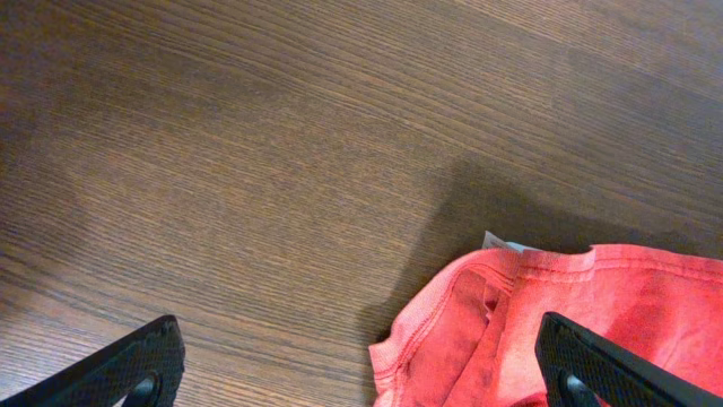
> In this picture, the red fabric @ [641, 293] is left of the gripper or right?
right
> In gripper-forward terms, how far away is the red fabric from the tips in centimeters?
10 centimetres
